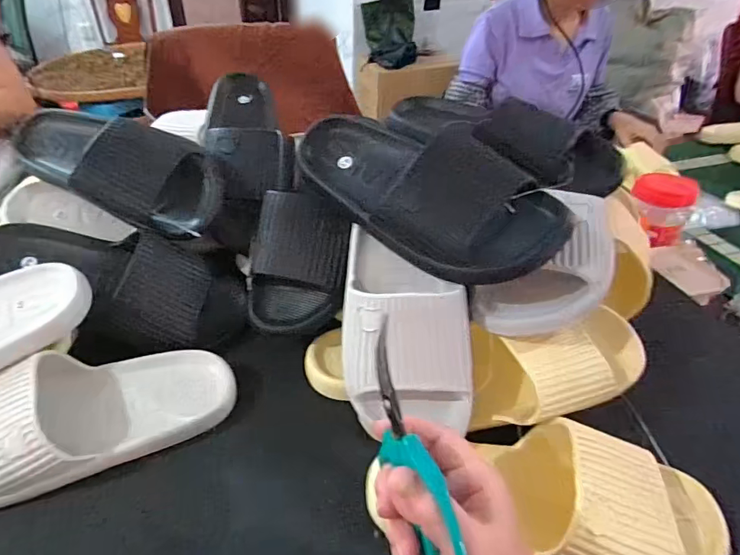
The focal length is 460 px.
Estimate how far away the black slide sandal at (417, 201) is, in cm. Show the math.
Edges: (333, 117), (530, 272)
True size ≈ 22.2 cm
Size in the image = √((530 - 333)² + (272 - 117)²) = 251 px
Depth = focal length × true size / size in the image = 460 × 22.2 / 251 = 40.7 cm
